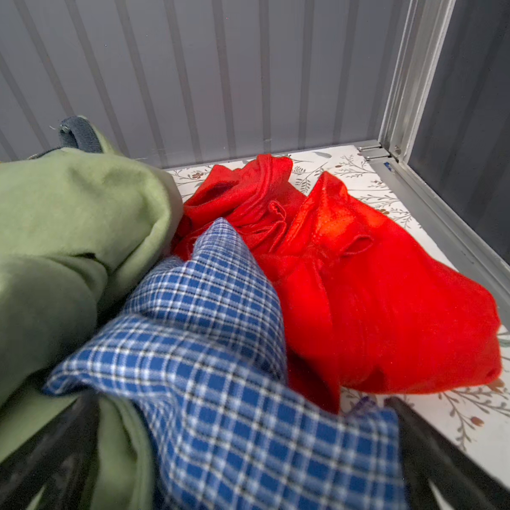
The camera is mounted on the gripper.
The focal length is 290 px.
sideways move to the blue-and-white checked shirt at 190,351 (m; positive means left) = 0.013
